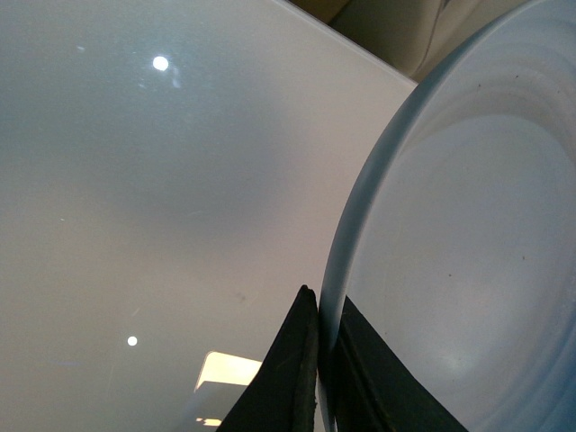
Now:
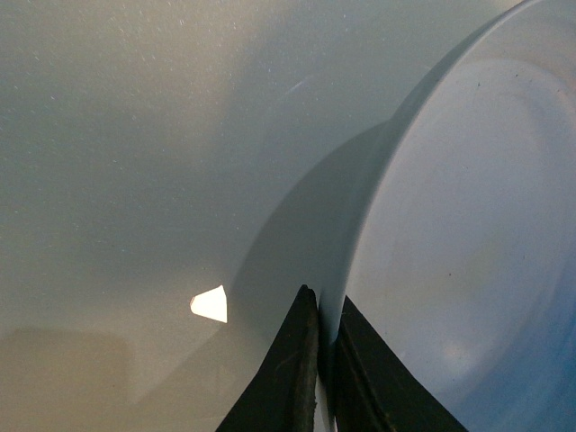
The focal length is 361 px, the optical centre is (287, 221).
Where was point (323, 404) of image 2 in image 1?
on the gripper
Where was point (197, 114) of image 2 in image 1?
[22, 350]
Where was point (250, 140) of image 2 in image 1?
[49, 353]
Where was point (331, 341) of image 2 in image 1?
on the gripper
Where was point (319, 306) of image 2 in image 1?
on the gripper
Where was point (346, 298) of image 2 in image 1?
on the gripper
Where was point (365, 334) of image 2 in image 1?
on the gripper
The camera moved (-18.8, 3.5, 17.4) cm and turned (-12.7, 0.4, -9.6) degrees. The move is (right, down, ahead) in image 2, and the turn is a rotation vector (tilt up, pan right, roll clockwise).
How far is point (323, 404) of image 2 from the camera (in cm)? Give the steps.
In image 1: it moves with the camera, so can't triangulate
Depth ~ 8.9 cm
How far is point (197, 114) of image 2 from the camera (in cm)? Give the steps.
In image 1: (22, 350)
Lens distortion: small
Without the rotation = (22, 350) rotated by (12.7, -0.4, 9.6) degrees = (18, 222)
Parallax in x = 18 - 197 = -179 px
Pixels from centre = 18 - 287 = -269 px
Depth = (focal length * move right - pixels from centre * move ahead) / parallax = (361 * (-18.8) - (-269) * 17.4) / (-179) = (-6786.8 - (-4680.6)) / (-179) = -2106.2 / (-179) = 11.8 cm
